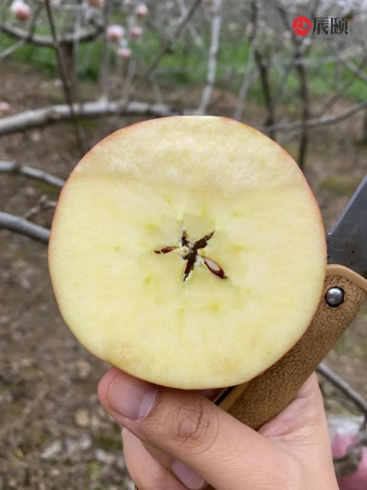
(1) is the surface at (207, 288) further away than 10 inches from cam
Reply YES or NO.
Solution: NO
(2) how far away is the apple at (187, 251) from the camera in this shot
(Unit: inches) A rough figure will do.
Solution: 8 inches
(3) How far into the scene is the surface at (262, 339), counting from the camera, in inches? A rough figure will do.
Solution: 8 inches
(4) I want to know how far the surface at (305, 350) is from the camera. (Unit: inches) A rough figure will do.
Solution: 9 inches
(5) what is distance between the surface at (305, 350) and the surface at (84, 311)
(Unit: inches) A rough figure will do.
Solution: 3 inches
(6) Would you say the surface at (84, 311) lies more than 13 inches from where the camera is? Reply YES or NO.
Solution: NO
